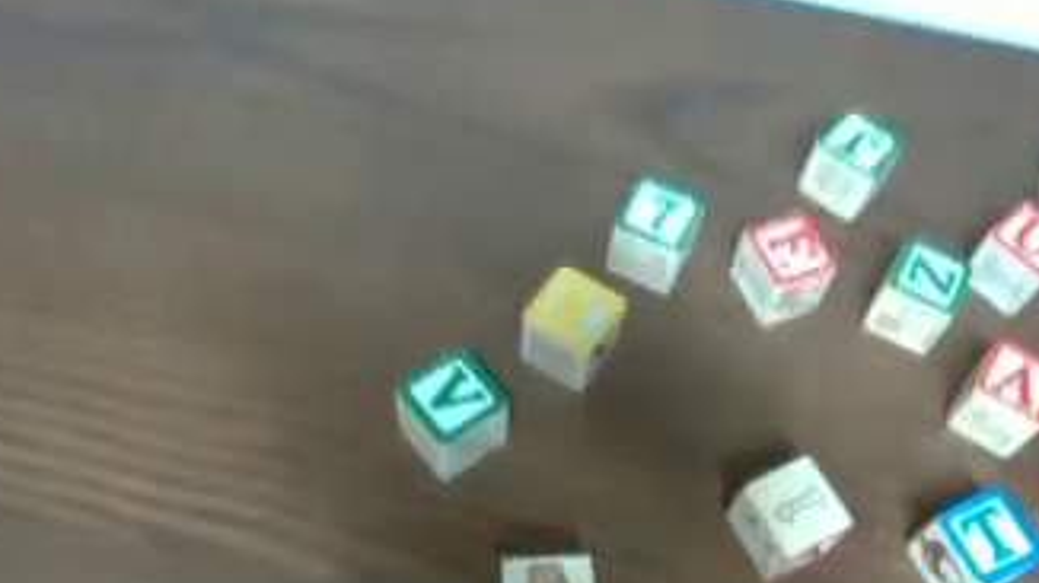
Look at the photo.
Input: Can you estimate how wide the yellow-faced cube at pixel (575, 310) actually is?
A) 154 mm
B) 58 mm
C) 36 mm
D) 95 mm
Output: C
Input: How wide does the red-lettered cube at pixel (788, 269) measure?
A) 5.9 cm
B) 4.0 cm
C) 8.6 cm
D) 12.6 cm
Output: B
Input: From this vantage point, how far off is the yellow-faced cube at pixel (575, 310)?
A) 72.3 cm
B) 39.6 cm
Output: B
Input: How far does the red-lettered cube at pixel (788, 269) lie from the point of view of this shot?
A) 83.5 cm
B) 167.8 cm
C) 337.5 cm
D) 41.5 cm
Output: D
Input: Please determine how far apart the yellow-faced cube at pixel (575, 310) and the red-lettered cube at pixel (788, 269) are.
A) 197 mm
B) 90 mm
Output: B
